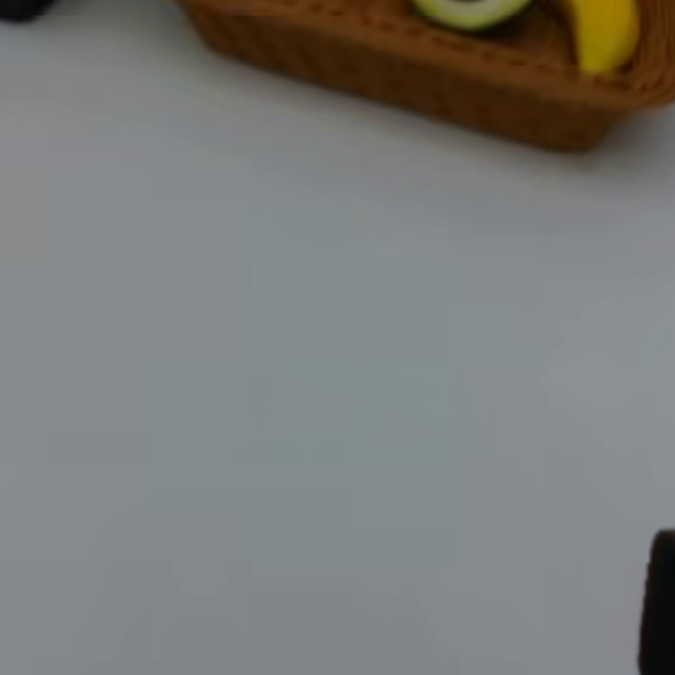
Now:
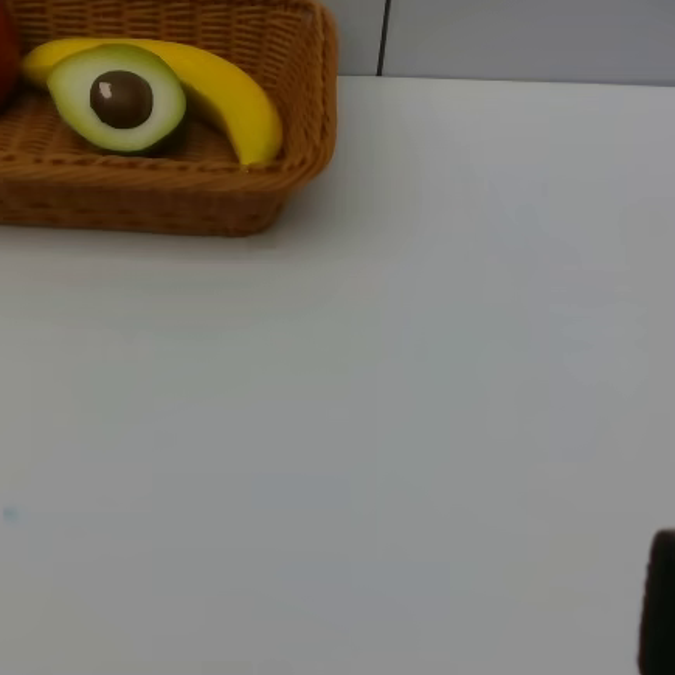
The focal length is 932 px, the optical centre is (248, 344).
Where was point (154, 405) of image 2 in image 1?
[416, 311]
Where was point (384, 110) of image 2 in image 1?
out of view
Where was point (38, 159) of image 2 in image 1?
[366, 18]
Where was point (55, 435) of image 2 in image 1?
[310, 314]
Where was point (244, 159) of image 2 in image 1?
[585, 62]
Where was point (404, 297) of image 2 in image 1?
out of view
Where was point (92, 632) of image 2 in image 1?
[303, 520]
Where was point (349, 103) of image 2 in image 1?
out of view
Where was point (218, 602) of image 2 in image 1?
[433, 532]
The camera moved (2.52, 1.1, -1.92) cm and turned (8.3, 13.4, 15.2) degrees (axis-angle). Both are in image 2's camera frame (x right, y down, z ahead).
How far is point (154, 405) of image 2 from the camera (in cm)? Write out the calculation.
Match in image 1: (416, 311)
Lens distortion: small
Corrected for the turn = (416, 311) rotated by (-8.3, -13.4, -15.2) degrees = (202, 431)
Parallax in x = 202 - 154 = 48 px
Pixels from centre = 202 - 248 = -46 px
Depth = (focal length · move right - pixels from centre · move ahead) / parallax = (932 · 2.52 - (-46) · (-1.92)) / 48 = (2348.64 - 88.32) / 48 = 2260.32 / 48 = 47.1 cm
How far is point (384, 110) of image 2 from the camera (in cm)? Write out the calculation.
Match in image 1: out of view, so can't triangulate
Depth ≈ 64.8 cm
